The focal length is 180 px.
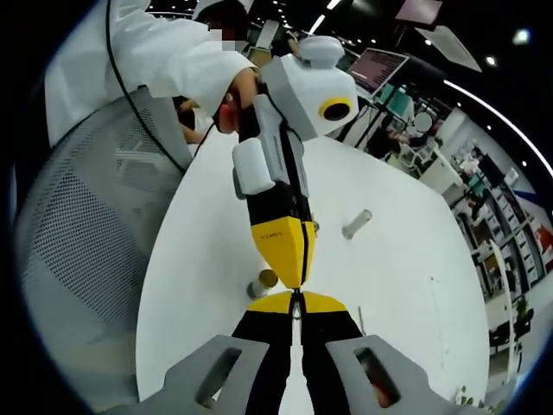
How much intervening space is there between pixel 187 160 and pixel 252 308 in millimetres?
318

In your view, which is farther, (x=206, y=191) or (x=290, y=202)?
(x=206, y=191)

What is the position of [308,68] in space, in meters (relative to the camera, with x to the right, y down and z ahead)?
(0.015, -0.103, 0.102)

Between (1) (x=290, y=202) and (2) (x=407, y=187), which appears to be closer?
(1) (x=290, y=202)

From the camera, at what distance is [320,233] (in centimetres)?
30.8

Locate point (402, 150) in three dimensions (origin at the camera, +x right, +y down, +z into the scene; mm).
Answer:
(1469, -783, 1925)

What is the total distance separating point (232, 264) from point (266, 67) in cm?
22.2

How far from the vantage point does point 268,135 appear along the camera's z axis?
10.6cm

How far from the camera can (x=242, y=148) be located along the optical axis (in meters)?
0.10

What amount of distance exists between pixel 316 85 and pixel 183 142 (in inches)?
10.95

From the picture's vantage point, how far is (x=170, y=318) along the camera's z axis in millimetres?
153

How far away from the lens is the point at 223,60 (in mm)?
119

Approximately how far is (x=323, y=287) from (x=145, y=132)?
0.36 meters

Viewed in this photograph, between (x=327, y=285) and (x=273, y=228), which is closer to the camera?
(x=273, y=228)

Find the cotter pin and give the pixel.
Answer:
(295, 304)

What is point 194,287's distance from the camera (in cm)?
18.9

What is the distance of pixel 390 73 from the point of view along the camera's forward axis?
42.4 centimetres

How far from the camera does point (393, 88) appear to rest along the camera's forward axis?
125.4 centimetres
